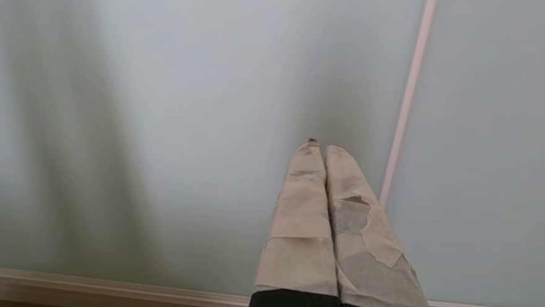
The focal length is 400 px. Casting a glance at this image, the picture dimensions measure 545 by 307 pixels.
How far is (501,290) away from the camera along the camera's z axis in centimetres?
75.1

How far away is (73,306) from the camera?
0.886 m

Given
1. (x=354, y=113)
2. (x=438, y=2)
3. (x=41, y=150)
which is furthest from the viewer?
(x=41, y=150)

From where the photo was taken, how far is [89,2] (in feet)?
1.819

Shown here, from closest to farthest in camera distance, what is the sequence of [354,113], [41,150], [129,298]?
1. [354,113]
2. [41,150]
3. [129,298]

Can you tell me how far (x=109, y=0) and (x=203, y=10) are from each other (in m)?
0.125

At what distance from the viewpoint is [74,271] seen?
2.809 feet

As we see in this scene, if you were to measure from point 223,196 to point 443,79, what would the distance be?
39.4 cm

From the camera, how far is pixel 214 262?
0.786 m

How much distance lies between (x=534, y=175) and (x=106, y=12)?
0.675 metres

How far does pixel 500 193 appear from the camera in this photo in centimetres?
63.7

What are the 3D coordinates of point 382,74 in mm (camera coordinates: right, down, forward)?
(154, -109, 559)

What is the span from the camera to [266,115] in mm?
611

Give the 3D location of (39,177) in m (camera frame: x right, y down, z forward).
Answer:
(-0.414, 0.043, 0.723)

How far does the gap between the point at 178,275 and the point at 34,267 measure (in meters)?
0.324

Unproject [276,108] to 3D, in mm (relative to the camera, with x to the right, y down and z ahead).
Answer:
(7, -67, 602)

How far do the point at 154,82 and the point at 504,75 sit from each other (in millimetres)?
493

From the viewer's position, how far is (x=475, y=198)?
0.647 m

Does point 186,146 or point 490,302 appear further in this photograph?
point 490,302

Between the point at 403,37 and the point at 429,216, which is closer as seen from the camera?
the point at 403,37

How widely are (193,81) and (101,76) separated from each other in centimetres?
13.8

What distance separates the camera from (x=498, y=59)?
0.529m
